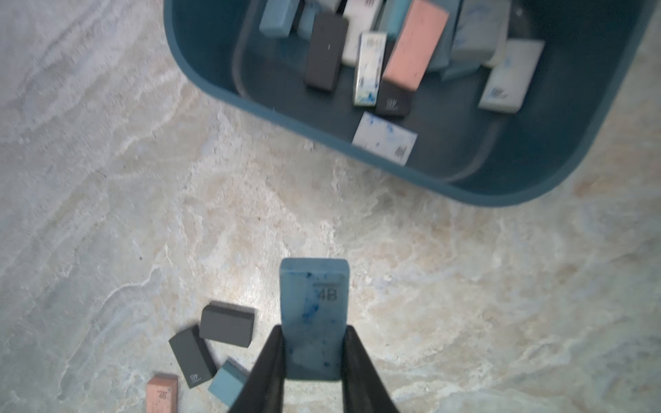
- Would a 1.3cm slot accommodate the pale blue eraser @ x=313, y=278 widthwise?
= No
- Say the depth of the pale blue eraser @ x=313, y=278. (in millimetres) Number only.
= 82
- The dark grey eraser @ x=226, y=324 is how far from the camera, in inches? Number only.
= 7.8
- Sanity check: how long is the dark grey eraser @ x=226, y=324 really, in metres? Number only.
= 0.046
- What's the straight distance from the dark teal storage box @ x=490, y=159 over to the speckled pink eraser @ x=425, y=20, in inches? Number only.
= 4.0
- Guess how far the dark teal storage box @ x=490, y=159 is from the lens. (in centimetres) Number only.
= 17.1
